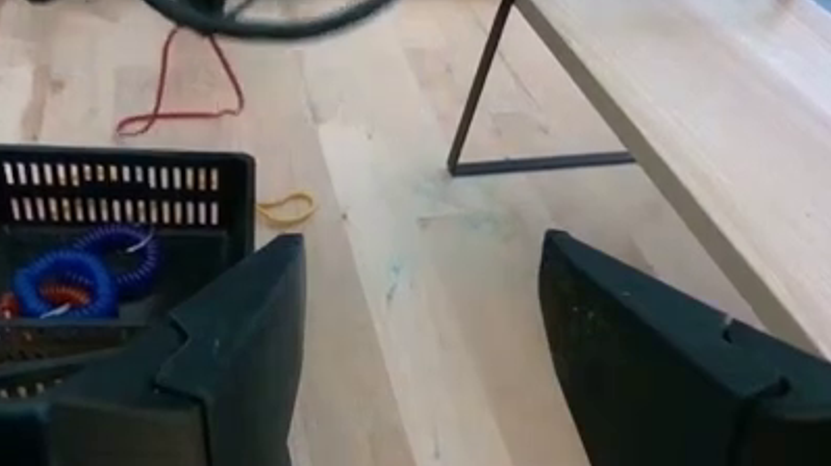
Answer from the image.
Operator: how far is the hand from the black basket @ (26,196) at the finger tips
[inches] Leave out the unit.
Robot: 12.9
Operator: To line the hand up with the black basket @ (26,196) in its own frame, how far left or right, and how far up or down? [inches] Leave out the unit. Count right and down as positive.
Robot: [-7.7, 4.1]
